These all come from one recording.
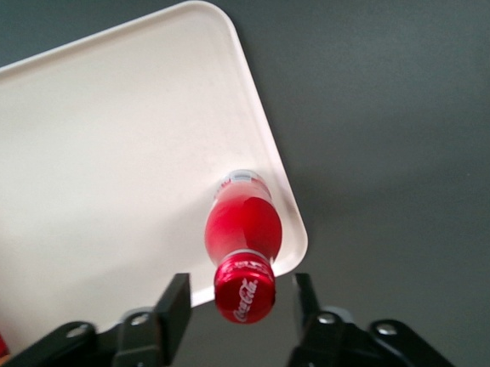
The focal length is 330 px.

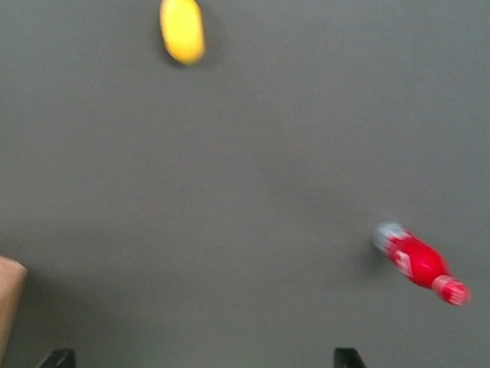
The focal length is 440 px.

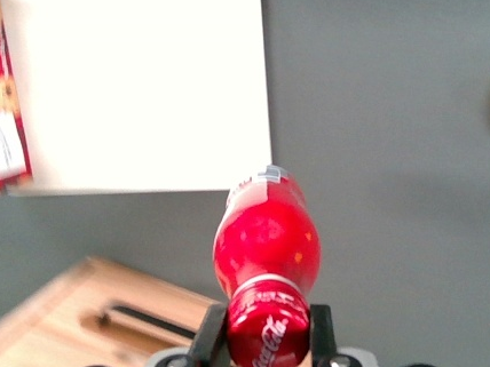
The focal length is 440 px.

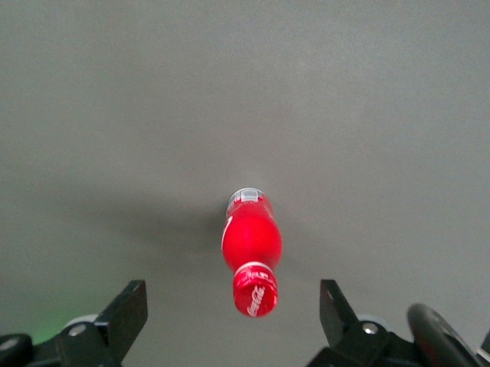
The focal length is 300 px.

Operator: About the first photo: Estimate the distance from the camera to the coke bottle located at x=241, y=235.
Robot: around 7.2 in
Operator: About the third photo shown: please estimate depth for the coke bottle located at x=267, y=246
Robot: around 6.8 in
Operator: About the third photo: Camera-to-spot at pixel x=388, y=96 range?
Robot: around 19.9 in
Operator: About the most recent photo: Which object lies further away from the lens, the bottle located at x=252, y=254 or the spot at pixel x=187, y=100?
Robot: the spot at pixel x=187, y=100
